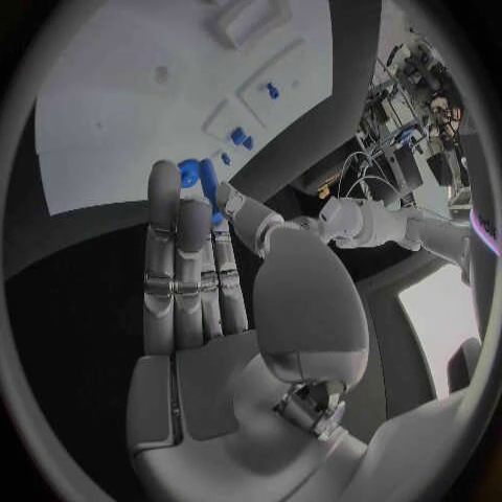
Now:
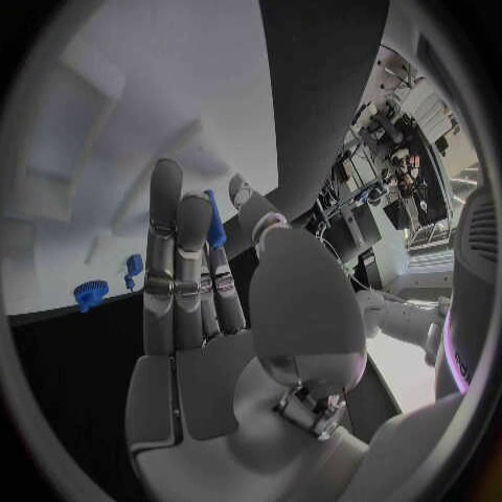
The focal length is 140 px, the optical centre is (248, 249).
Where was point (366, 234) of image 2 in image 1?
[408, 176]
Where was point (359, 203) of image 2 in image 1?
[400, 145]
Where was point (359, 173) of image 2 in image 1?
[398, 115]
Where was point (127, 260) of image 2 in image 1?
[228, 136]
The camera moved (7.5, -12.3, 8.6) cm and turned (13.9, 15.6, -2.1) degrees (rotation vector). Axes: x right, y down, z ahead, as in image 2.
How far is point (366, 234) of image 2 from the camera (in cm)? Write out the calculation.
In image 1: (408, 176)
Lens distortion: too large to triangulate
Estimated depth ≈ 90.6 cm
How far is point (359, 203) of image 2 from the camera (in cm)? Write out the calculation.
In image 1: (400, 145)
Lens distortion: too large to triangulate
Estimated depth ≈ 102.9 cm
